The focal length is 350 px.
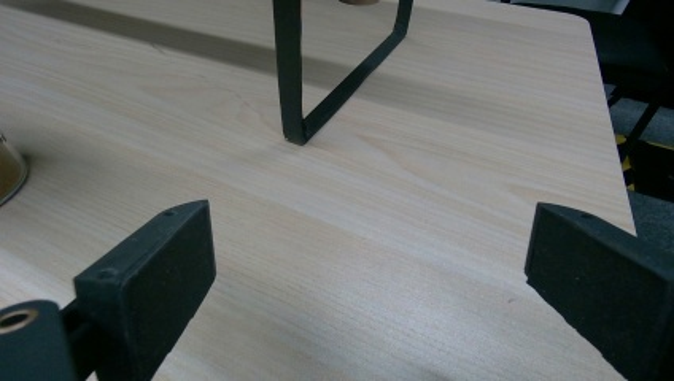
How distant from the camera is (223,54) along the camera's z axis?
19.5cm

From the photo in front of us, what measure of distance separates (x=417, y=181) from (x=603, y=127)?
10.1 cm

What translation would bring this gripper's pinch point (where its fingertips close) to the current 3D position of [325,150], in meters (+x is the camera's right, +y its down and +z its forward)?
(-0.013, -0.022, 0.023)

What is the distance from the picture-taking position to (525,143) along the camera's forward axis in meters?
0.144

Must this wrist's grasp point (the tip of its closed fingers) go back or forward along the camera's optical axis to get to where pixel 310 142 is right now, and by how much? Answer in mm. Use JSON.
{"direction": "forward", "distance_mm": 26}

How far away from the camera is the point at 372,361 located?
3.08 inches

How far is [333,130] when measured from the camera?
14.4cm

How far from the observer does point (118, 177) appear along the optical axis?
0.119 m

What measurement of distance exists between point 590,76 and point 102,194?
245 millimetres

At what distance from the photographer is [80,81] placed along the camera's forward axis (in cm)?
16.6

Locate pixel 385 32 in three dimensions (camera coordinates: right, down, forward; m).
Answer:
(0.033, -0.106, 0.230)

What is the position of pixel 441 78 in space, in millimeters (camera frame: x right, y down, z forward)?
(56, -60, 184)

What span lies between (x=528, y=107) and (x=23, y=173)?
20.8cm

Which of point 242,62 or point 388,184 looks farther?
point 242,62

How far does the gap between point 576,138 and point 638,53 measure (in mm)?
660

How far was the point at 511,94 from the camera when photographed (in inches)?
6.88

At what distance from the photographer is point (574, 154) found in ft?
0.458

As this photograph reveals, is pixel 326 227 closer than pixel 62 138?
Yes

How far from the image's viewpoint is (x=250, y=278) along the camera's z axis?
0.092 m

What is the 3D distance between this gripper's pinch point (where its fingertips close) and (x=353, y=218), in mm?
5

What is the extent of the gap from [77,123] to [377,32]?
17.9 centimetres

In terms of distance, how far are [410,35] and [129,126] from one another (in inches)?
7.02

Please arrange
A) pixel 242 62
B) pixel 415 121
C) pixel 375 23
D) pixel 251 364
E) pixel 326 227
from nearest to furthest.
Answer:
pixel 251 364 < pixel 326 227 < pixel 415 121 < pixel 242 62 < pixel 375 23

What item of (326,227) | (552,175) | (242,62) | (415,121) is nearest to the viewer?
(326,227)

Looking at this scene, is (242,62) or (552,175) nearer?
(552,175)

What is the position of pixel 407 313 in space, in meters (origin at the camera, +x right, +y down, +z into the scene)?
(0.018, 0.031, 0.087)

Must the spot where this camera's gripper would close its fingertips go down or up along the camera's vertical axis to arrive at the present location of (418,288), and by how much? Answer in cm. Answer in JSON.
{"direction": "down", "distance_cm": 2.0}
